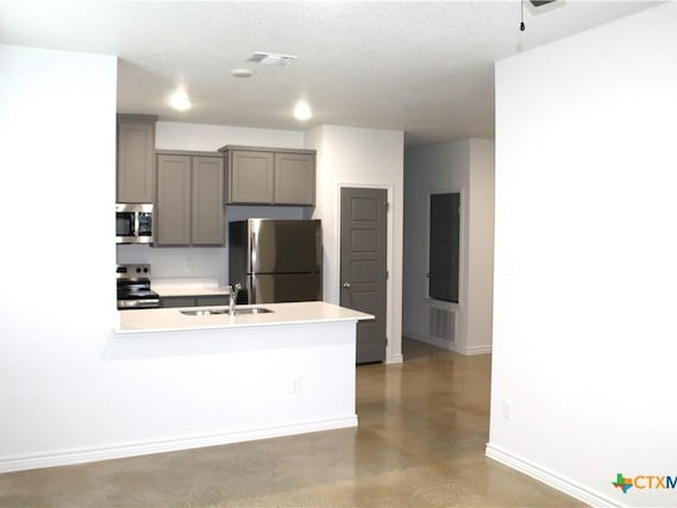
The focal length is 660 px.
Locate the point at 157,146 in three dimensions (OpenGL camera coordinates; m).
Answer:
(-1.87, 1.11, -6.76)

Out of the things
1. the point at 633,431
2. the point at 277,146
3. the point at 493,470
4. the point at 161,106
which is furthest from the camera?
the point at 277,146

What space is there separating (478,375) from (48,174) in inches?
179

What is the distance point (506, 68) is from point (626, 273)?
1.57 m

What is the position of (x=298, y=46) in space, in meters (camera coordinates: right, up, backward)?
(-0.24, 1.24, -3.94)

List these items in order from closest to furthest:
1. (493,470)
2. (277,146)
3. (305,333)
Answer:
1. (493,470)
2. (305,333)
3. (277,146)

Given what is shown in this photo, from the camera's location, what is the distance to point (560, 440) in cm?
382

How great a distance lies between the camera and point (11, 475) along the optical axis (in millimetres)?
3916

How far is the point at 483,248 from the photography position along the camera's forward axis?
785 centimetres

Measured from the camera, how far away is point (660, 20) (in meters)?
3.22

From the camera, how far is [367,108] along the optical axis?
232 inches

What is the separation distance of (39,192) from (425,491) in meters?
2.92

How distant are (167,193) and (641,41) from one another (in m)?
4.54

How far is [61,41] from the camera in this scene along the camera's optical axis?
12.6 feet

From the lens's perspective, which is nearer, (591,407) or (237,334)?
(591,407)

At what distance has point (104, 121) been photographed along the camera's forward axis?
165 inches

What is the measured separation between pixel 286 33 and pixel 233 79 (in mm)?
1201

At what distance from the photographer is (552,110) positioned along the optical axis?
387 cm

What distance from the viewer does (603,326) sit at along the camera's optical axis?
354 cm

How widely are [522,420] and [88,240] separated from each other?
2.96 meters

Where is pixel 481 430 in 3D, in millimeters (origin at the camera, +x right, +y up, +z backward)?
(1071, -1321, -4931)

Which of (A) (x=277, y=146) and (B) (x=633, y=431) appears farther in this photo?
(A) (x=277, y=146)

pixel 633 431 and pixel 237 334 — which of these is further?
pixel 237 334
